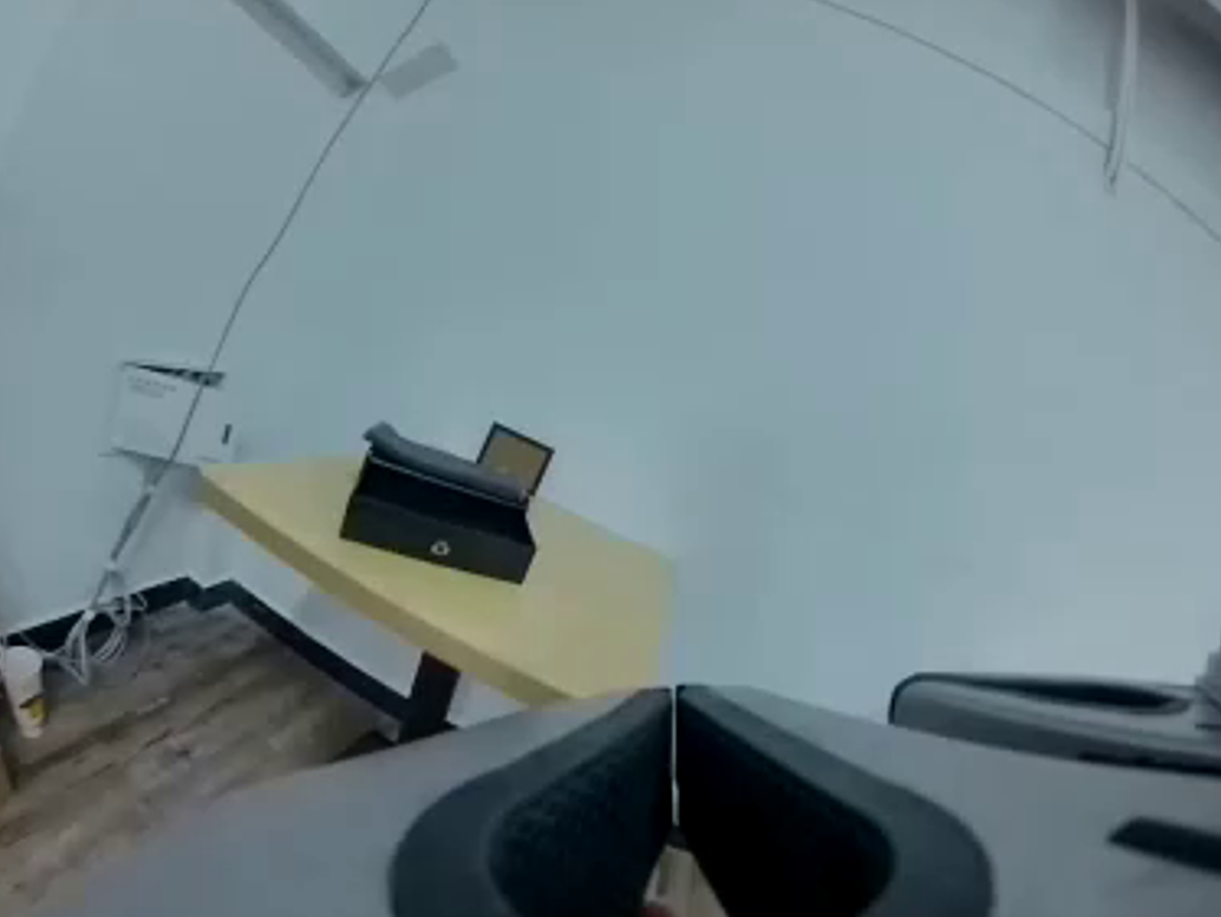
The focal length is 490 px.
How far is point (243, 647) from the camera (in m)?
1.008
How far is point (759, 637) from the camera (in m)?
1.028
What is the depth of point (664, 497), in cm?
103.3
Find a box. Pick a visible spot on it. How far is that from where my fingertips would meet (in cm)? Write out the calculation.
Where the fingertips would meet: pixel (696, 661), depth ≈ 11.0 cm
Box: pixel (416, 517), depth ≈ 53.4 cm
Forward = object depth - fingertip depth = 53.4 - 11.0 = 42.4 cm
Right of the fingertips ≈ -29.4 cm
Down from the fingertips ≈ 4.3 cm
Distance = √(forward² + right² + down²) = √(42.4² + (-29.4)² + 4.3²) = 51.8 cm
